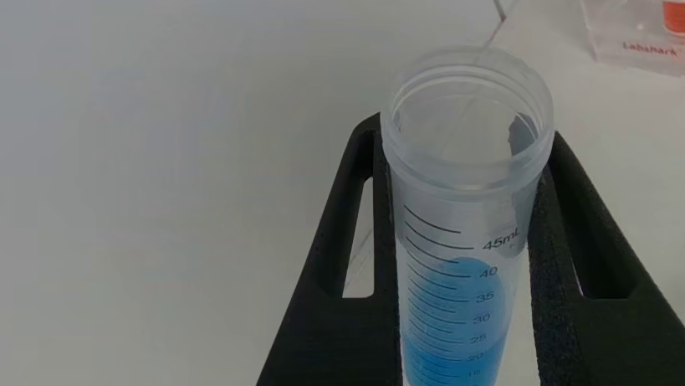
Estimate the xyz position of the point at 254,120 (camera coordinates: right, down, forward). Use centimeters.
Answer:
(-4.9, -4.2, 31.4)

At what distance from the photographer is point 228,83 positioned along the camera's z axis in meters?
0.295

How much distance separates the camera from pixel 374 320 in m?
0.078

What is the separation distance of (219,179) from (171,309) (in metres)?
0.076

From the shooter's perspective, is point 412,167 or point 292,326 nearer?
point 292,326

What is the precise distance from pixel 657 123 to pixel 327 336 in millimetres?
352

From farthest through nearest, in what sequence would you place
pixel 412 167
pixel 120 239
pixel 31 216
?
1. pixel 120 239
2. pixel 31 216
3. pixel 412 167

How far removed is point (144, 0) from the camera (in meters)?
0.252

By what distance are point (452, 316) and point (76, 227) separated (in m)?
0.206

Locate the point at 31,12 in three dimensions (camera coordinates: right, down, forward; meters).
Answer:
(-0.124, -0.072, 0.226)

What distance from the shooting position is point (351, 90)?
14.04 inches

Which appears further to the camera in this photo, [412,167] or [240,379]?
[240,379]

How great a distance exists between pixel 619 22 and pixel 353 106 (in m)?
0.189

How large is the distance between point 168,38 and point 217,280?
14.1cm

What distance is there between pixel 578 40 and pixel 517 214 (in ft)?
1.168

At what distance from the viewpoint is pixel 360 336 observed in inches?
2.98

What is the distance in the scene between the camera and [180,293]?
0.317m

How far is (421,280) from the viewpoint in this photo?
0.120 metres

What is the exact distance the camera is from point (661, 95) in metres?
0.350

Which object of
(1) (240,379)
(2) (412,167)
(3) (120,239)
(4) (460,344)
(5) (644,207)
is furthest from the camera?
(1) (240,379)

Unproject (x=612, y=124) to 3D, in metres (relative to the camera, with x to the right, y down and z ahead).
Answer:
(0.192, -0.048, 0.360)

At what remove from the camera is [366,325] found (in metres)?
0.077
